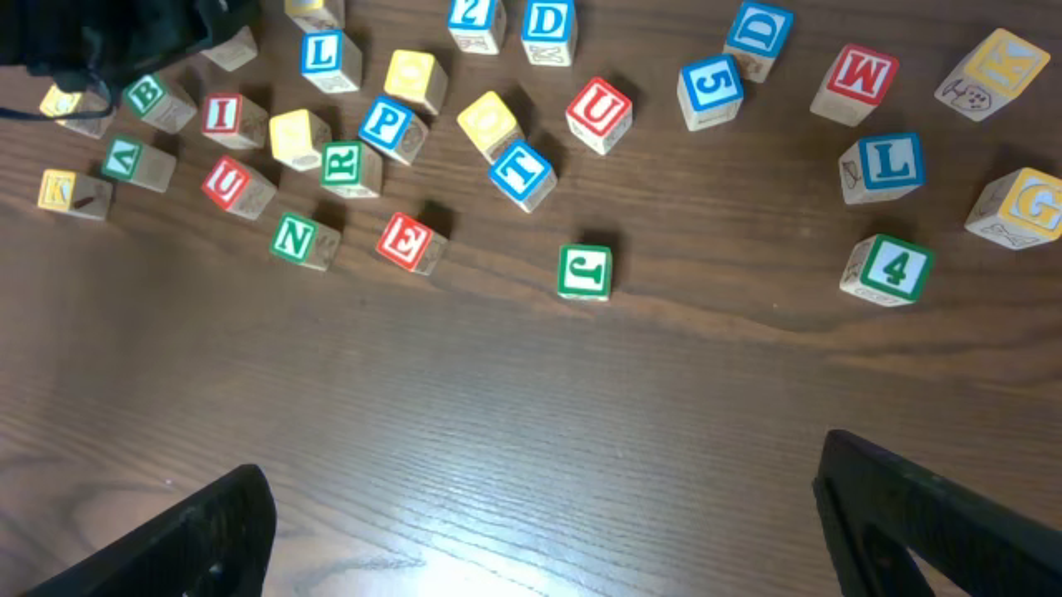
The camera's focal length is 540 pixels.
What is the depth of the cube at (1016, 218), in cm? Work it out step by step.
True size ≈ 4.0 cm
Opposite edges: (1006, 245), (1036, 171)
Size in the image = sqrt((1036 - 1006)^2 + (245 - 171)^2) = 80 px
Distance = focal length * true size / size in the image = 540 * 4.0 / 80 = 27.0 cm
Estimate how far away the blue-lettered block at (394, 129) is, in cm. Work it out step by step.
True size ≈ 4.0 cm
Opposite edges: (366, 113), (421, 145)
Size in the image = sqrt((421 - 366)^2 + (145 - 113)^2) = 64 px
Distance = focal length * true size / size in the image = 540 * 4.0 / 64 = 33.8 cm
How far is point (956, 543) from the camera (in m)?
0.063
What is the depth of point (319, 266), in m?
0.375
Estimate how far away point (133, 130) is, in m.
0.433
